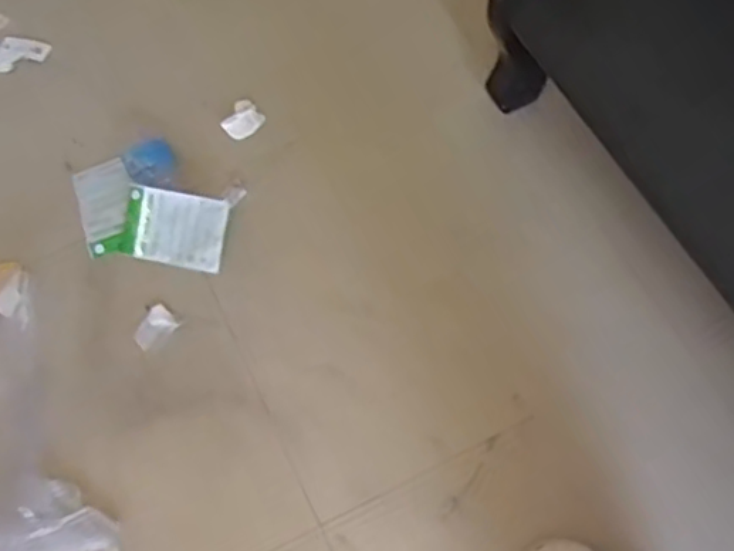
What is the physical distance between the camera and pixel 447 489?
3.646 feet

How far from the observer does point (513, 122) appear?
53.11 inches

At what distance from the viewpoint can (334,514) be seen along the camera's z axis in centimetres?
111.6

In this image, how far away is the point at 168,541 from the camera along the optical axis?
110.5 centimetres

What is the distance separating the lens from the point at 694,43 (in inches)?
39.68

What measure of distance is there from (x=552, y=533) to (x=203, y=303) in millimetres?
609

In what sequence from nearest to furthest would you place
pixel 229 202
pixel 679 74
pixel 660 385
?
pixel 679 74 → pixel 660 385 → pixel 229 202

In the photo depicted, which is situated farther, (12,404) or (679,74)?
(12,404)

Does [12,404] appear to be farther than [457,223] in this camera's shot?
No

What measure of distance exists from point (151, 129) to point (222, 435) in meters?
0.548

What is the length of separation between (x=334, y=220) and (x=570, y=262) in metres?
0.386

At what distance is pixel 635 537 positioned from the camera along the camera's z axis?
3.503ft

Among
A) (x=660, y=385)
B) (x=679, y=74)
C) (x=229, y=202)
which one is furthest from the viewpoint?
(x=229, y=202)

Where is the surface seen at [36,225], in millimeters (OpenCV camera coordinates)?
(-546, -83, 1309)

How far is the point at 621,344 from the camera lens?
1.218 meters

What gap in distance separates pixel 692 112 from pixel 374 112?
22.95 inches

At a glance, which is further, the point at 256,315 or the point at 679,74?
the point at 256,315

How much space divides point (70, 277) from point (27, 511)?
36.1 centimetres

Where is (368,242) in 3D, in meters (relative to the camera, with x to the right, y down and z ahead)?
(0.002, -0.055, 1.333)

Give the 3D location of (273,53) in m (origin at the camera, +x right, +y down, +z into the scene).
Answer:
(-0.167, -0.395, 1.425)

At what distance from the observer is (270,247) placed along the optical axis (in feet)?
4.305

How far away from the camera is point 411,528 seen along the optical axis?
1096 millimetres

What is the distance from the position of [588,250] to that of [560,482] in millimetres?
372
